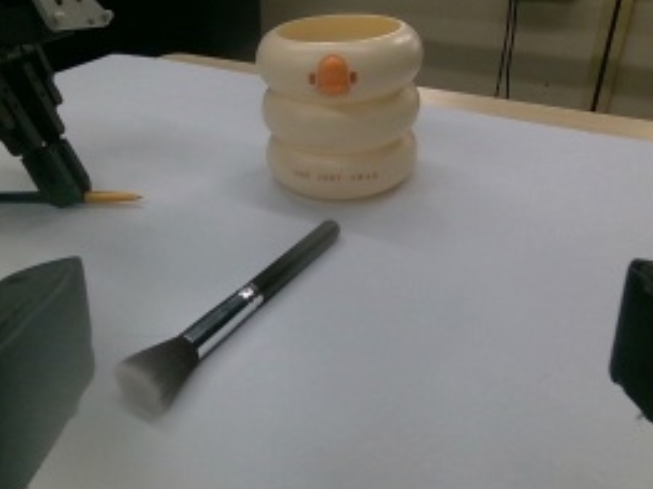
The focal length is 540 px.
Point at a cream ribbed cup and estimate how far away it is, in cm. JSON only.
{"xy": [336, 60], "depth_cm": 29.5}
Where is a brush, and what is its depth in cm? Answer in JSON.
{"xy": [155, 371], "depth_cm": 21.7}
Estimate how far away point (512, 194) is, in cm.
34.5
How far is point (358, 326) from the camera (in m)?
0.251
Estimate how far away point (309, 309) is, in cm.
26.3
